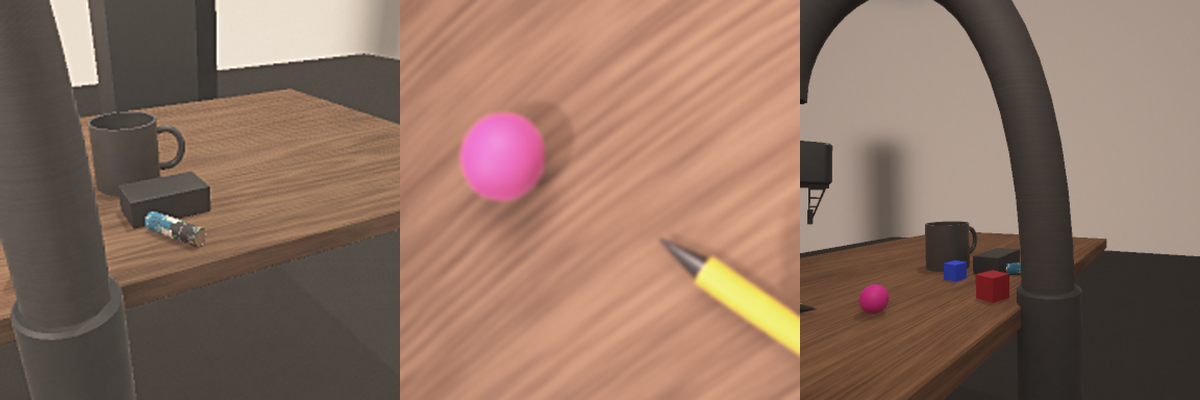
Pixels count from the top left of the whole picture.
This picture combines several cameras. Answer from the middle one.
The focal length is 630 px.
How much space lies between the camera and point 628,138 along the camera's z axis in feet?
0.89

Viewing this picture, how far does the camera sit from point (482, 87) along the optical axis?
29.1 cm

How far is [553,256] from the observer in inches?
11.25

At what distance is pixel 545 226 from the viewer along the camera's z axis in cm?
28.6

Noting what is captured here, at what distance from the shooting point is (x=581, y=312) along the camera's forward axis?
284mm

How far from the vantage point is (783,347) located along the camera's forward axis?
10.07 inches

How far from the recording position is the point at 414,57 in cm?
30.3
